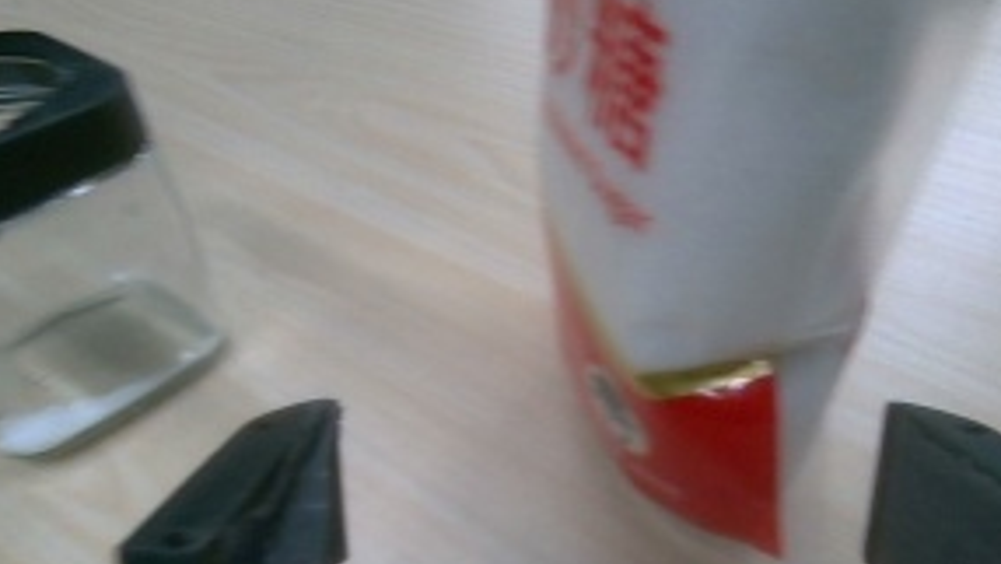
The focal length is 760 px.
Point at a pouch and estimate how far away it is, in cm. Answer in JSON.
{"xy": [705, 236], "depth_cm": 11.3}
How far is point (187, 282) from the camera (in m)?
0.211
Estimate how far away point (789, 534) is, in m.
0.178
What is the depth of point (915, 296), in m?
0.236
